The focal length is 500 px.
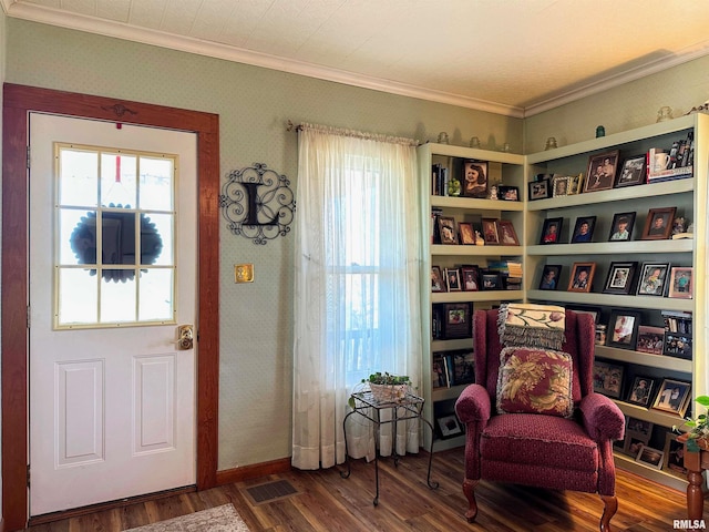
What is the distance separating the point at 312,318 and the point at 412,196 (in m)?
1.14

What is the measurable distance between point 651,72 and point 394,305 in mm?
2272

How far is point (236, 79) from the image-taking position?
303 centimetres

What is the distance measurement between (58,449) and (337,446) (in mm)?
1586

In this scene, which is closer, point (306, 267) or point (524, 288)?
point (306, 267)

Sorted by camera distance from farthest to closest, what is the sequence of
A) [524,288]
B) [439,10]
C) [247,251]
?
[524,288] > [247,251] > [439,10]

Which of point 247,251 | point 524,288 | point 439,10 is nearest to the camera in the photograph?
point 439,10

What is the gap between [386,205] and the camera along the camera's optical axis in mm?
3438

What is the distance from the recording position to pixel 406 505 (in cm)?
273

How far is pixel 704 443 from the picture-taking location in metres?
2.27

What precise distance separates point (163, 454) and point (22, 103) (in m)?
2.00

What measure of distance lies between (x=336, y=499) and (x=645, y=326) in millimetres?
2208

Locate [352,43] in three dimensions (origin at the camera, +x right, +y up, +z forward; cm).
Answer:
(-1, 130, 290)

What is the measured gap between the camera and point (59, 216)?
2.58m

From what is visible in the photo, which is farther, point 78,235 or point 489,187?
point 489,187

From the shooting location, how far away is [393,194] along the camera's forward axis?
3.47 meters

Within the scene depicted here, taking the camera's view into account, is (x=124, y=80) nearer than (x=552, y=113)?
Yes

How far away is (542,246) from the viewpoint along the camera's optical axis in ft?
12.4

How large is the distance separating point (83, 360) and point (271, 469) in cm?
130

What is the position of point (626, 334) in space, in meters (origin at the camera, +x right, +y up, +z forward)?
(1.78, -0.45, 3.26)

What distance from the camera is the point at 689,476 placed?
2.35 metres

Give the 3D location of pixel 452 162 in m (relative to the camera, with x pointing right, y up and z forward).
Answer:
(0.77, 0.81, 3.88)

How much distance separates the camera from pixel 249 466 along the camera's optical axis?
3066 millimetres
